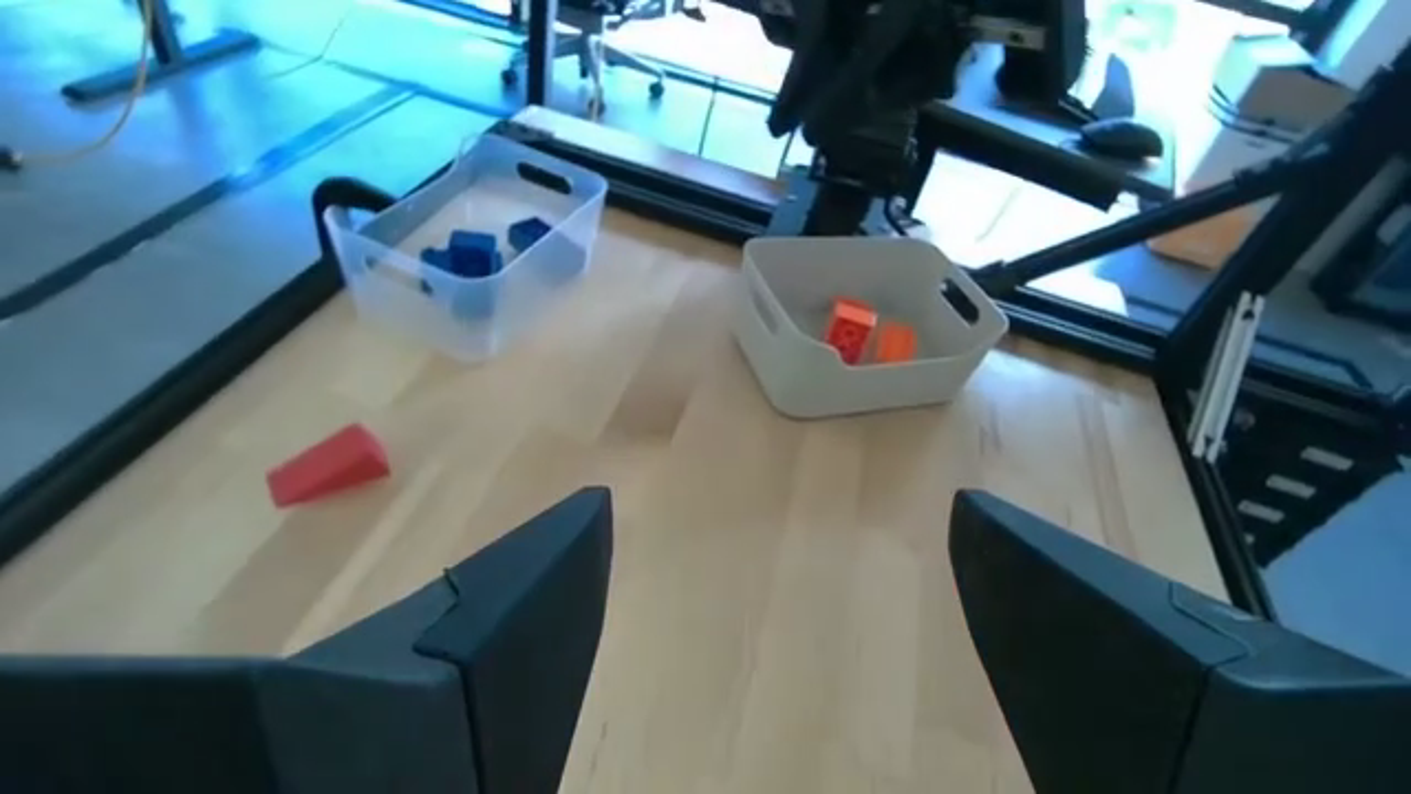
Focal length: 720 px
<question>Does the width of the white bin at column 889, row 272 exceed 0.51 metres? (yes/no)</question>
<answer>No</answer>
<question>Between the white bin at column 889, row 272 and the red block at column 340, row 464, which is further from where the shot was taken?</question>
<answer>The white bin</answer>
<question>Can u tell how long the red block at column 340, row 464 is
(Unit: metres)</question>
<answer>0.071 metres</answer>
